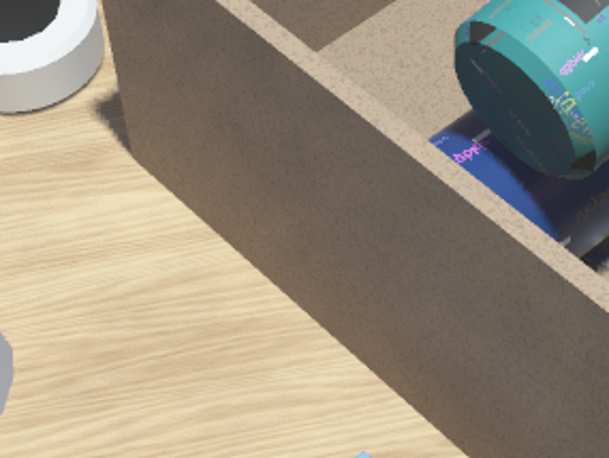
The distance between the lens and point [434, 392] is 82 cm.
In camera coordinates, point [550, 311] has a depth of 70 cm.
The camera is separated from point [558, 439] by 75 cm.
